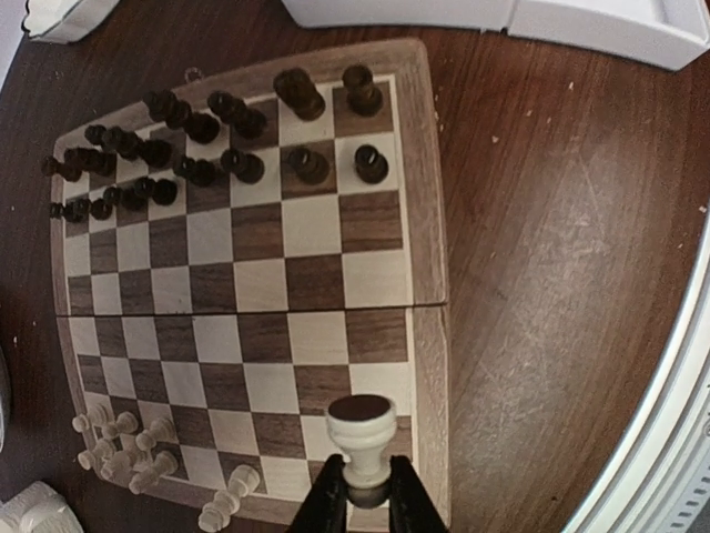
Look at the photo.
### Along the optical axis, what's the offset from the spot at 223,305 to the spot at 49,153?
[A] 266 mm
[B] 154 mm
[C] 51 mm
[D] 89 mm
C

### What's the as-the-crow-flies distance from the spot at 153,338 to the spot at 92,422?
[A] 95 mm
[B] 178 mm
A

### the camera and the spot at 92,422 less than 140 mm apart?
[A] No
[B] Yes
A

### What is the depth value of the spot at 92,462?
[A] 101 mm
[B] 198 mm
B

### What's the depth to the spot at 569,99?
[A] 316 mm
[B] 184 mm
B

### Find the distance between the spot at 667,237 and the camera.
[A] 394 mm
[B] 179 mm
B

